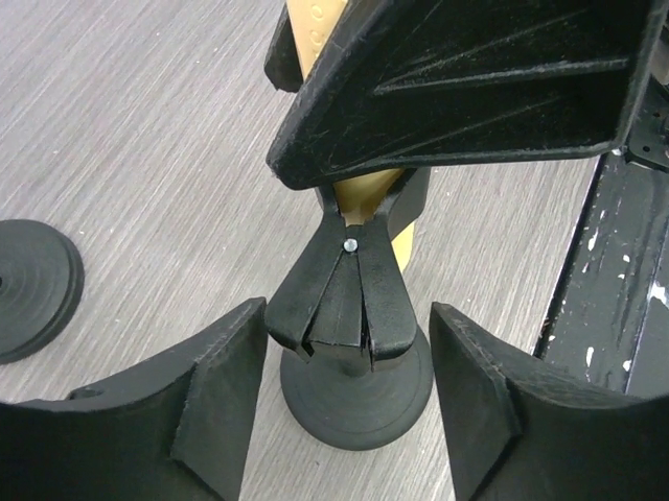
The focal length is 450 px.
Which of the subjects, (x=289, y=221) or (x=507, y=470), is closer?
(x=507, y=470)

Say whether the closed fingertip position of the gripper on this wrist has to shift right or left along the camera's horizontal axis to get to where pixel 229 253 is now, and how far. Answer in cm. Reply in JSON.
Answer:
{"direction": "left", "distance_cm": 8.7}

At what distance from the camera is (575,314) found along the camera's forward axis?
1.096 feet

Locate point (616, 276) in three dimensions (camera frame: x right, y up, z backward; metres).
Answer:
(0.222, -0.020, -0.344)

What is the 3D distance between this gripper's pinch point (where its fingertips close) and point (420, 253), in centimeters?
22.1

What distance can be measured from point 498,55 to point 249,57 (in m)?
0.399

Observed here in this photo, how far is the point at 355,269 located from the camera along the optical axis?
0.128 m

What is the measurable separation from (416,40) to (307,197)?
0.299 metres

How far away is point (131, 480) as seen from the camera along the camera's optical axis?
0.063 meters

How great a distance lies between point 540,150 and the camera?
0.099 meters

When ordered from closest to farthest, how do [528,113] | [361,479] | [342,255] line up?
1. [528,113]
2. [342,255]
3. [361,479]

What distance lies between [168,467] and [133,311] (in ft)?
1.011

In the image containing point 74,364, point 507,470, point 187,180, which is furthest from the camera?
point 187,180

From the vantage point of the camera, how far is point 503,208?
1.215 feet

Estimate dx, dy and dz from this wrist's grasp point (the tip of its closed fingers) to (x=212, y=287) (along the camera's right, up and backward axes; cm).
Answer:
(-9.8, -1.0, -20.7)

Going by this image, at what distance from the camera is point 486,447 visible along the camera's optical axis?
8.3cm

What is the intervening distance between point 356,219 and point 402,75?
2.35 inches

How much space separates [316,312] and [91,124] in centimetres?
38.9

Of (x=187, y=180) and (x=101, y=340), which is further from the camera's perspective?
(x=187, y=180)

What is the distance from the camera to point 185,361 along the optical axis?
0.297 feet

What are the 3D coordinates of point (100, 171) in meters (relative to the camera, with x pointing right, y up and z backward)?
(-0.202, 0.068, -0.399)

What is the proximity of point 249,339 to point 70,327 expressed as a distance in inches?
11.35

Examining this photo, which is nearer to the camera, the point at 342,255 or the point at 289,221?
the point at 342,255

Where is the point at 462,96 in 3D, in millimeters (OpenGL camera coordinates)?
(28, 34, -98)

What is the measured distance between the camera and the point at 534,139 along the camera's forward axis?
99mm

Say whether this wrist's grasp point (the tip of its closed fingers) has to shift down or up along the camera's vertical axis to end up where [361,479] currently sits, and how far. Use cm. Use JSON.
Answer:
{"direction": "down", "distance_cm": 13.6}

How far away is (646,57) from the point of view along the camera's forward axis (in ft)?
0.252
